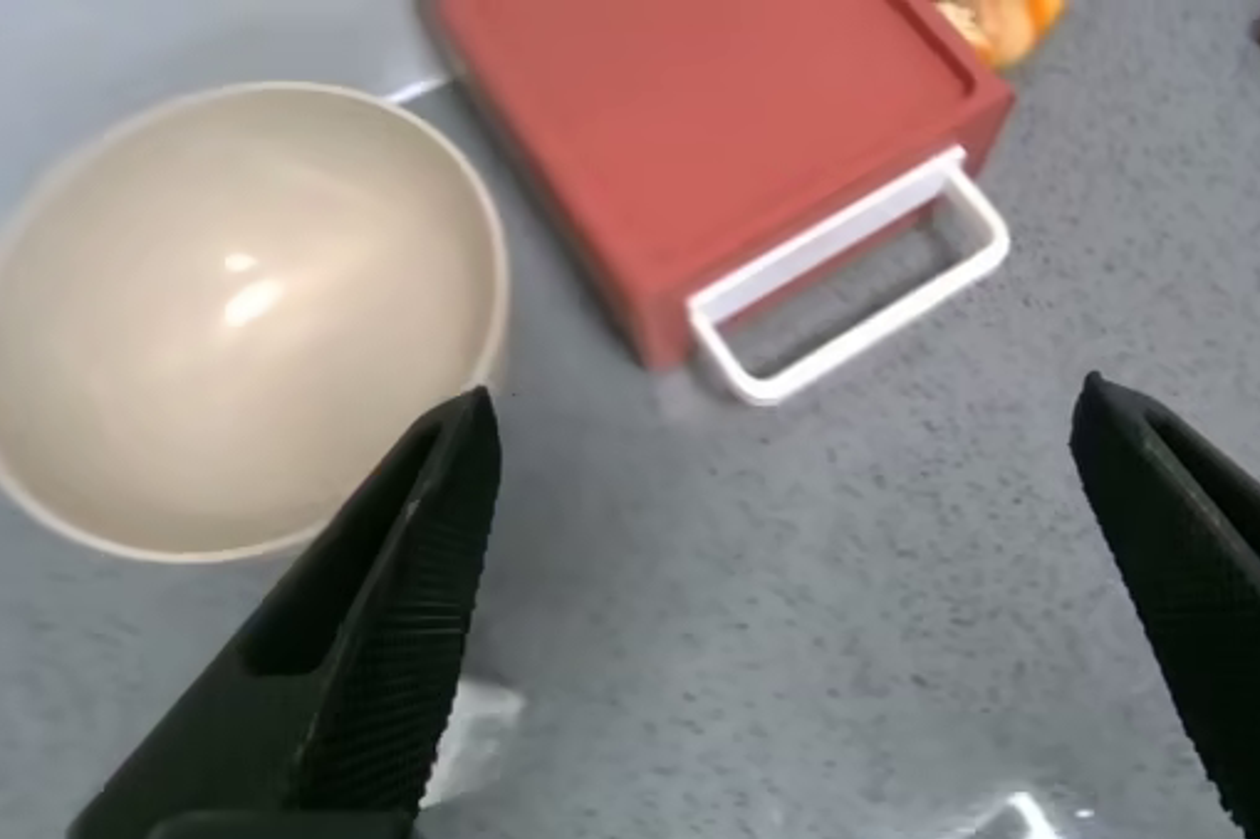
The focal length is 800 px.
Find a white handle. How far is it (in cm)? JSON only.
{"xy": [939, 176], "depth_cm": 37.1}
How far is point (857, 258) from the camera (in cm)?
41.2
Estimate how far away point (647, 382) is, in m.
0.390
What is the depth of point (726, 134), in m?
0.346
